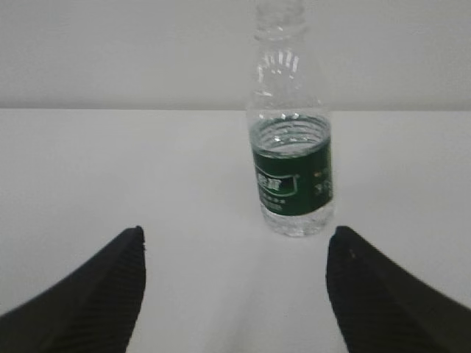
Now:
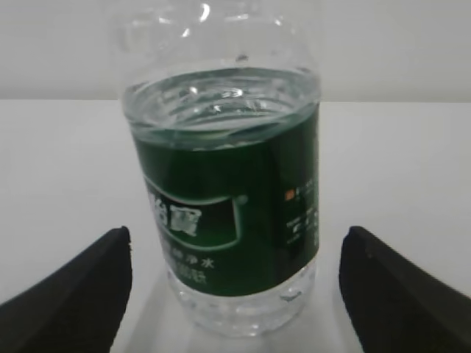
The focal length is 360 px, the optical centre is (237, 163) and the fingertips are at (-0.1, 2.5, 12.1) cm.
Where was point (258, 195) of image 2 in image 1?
[303, 174]
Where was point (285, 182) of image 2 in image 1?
[314, 169]
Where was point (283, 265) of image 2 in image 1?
[314, 204]
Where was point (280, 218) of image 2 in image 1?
[312, 183]
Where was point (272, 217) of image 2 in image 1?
[309, 183]
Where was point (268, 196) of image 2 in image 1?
[307, 175]
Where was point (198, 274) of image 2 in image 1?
[278, 206]
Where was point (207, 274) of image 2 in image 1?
[282, 206]
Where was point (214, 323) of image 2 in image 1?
[283, 229]
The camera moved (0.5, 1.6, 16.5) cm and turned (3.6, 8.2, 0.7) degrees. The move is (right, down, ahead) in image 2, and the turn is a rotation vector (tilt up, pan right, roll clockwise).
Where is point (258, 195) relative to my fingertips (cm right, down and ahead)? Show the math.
In image 1: (303, 174)
Lens distortion: small
Without the rotation = (303, 174) rotated by (-3.6, -8.2, -0.7) degrees = (251, 196)
Shift in x = 251 - 258 = -7 px, too small to triangulate
Estimated depth ≈ 10.0 cm
Right of the camera = (x - centre x) × depth / focal length = (258 - 237) × 10.0 / 360 = 0.6 cm
Down from the camera = (y - centre y) × depth / focal length = (195 - 163) × 10.0 / 360 = 0.9 cm
Offset = (right, down, depth) - fingertips = (0.6, 0.9, 10.0) - (-0.1, 2.5, 12.1) = (0.7, -1.6, -2.1) cm
Is that point where the fingertips would close? no
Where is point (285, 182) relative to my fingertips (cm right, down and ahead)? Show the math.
In image 1: (314, 169)
Lens distortion: small
Without the rotation = (314, 169) rotated by (-3.6, -8.2, -0.7) degrees = (262, 191)
Shift in x = 262 - 285 = -23 px
Pixels from centre = 262 - 237 = 25 px
Depth = (focal length × move right - pixels from centre × move ahead) / shift = (360 × 0.5 - 25 × 16.5) / (-23) = (180 - 412.5) / (-23) = -232.5 / (-23) = 10.1 cm
Right of the camera = (x - centre x) × depth / focal length = (285 - 237) × 10.1 / 360 = 1.3 cm
Down from the camera = (y - centre y) × depth / focal length = (182 - 163) × 10.1 / 360 = 0.5 cm
Offset = (right, down, depth) - fingertips = (1.3, 0.5, 10.1) - (-0.1, 2.5, 12.1) = (1.4, -2.0, -2.0) cm
Is that point where the fingertips would close? no
